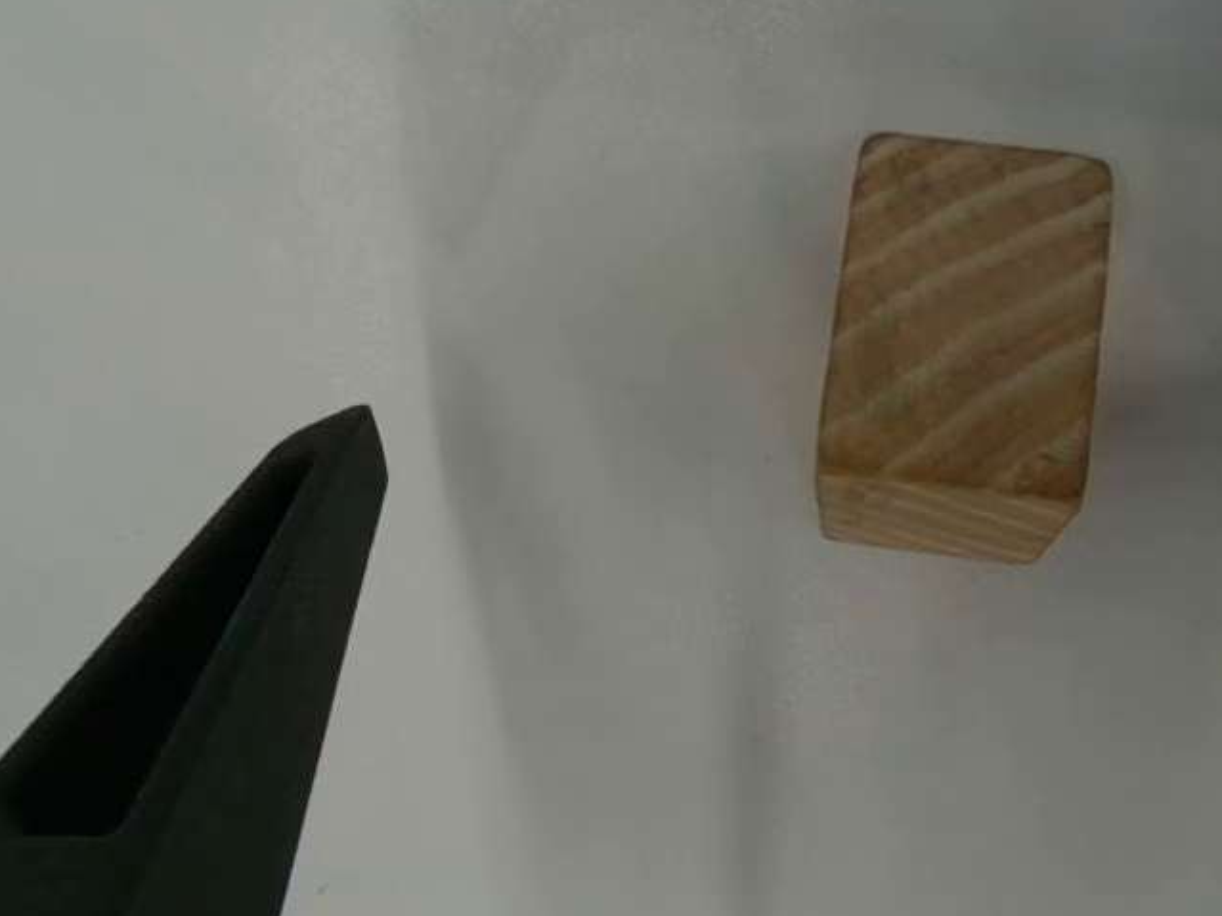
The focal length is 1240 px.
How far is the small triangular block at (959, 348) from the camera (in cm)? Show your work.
Real span ≈ 2.5 cm
Opposite edges: (831, 333), (1099, 365)
Span in pixels = √((1099 - 831)² + (365 - 333)²) = 270 px
Depth = focal length × real span / span in pixels = 1240 × 2.5 / 270 = 11.5 cm
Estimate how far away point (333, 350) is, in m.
0.146
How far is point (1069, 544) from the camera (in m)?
0.143
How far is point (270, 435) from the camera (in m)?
0.154
